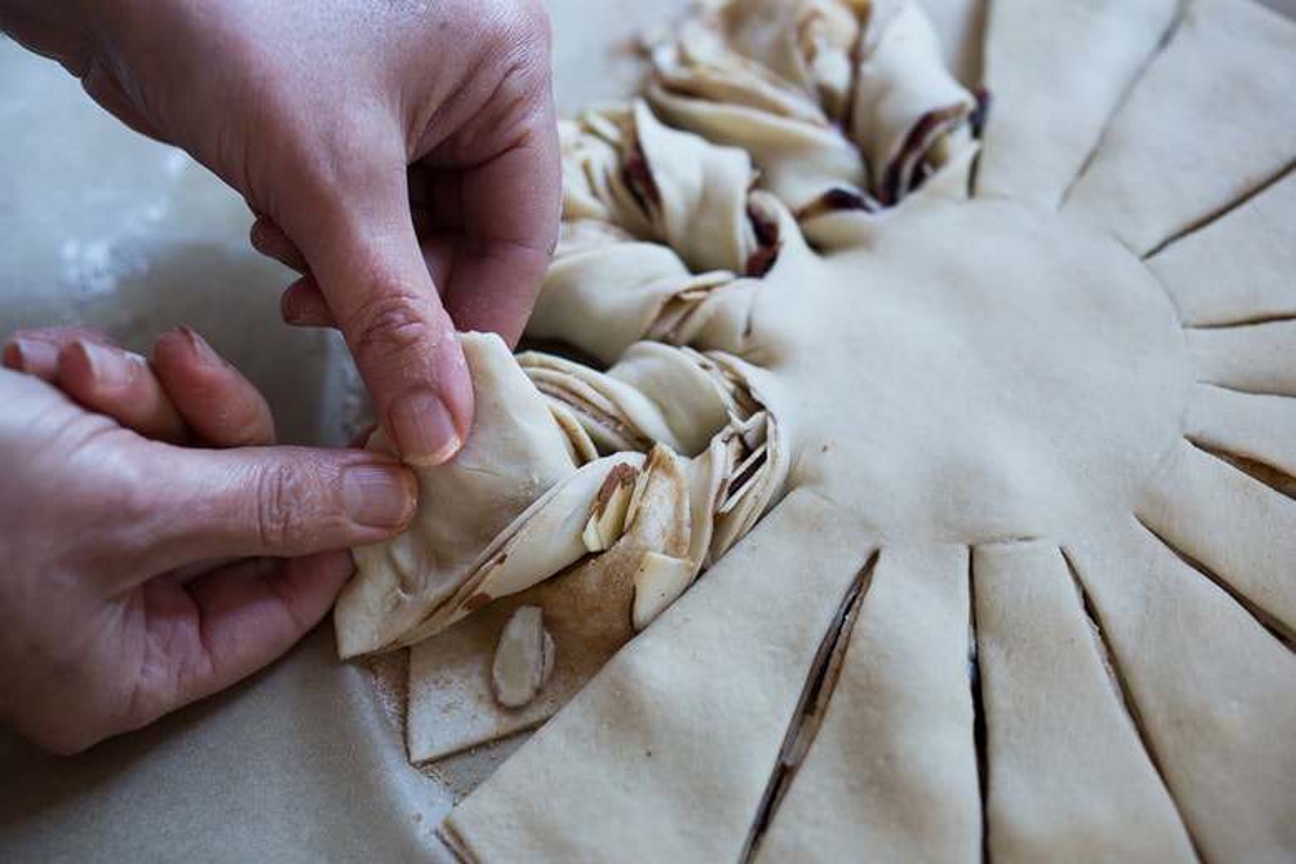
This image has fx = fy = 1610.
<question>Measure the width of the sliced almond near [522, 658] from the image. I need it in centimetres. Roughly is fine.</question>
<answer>around 1 centimetre</answer>
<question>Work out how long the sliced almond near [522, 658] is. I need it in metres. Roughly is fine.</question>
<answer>around 0.02 metres</answer>
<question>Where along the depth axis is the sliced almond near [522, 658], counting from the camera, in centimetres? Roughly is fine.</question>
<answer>around 31 centimetres</answer>
